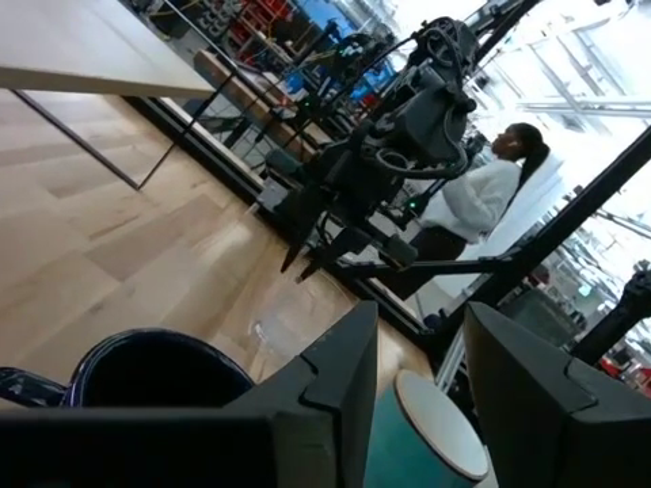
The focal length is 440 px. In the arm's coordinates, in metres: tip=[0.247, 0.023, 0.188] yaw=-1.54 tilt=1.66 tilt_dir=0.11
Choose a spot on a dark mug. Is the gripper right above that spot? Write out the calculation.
Dark mug: pixel (151, 368)
Spot straight below the gripper: below the picture
Gap right in the picture ≈ -0.050 m
Gap up in the picture ≈ 0.101 m
Picture right, in the arm's axes = (cos(yaw), sin(yaw)) = (cos(-1.54), sin(-1.54)) = (0.031, -1.000)
Picture up, in the arm's axes = (-sin(yaw), cos(yaw)) = (1.000, 0.031)
Move = gap right × picture right + gap up × picture up = -0.050 × (0.031, -1.000) + 0.101 × (1.000, 0.031) = (0.099, 0.053) m
New position = tip + move = (0.247, 0.023) + (0.099, 0.053) = (0.346, 0.076) m
Length of the move = √(0.099² + 0.053²) = 0.112 m
Lined up (within 0.02 m)? 0.112 ≥ 0.02, so no
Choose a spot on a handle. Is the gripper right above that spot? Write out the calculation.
Handle: pixel (10, 384)
Spot straight below the gripper: below the picture
Gap right in the picture ≈ -0.083 m
Gap up in the picture ≈ 0.055 m
Picture right, in the arm's axes = (cos(yaw), sin(yaw)) = (cos(-1.54), sin(-1.54)) = (0.031, -1.000)
Picture up, in the arm's axes = (-sin(yaw), cos(yaw)) = (1.000, 0.031)
Move = gap right × picture right + gap up × picture up = -0.083 × (0.031, -1.000) + 0.055 × (1.000, 0.031) = (0.052, 0.085) m
New position = tip + move = (0.247, 0.023) + (0.052, 0.085) = (0.299, 0.108) m
Length of the move = √(0.052² + 0.085²) = 0.100 m
Lined up (within 0.02 m)? 0.100 ≥ 0.02, so no
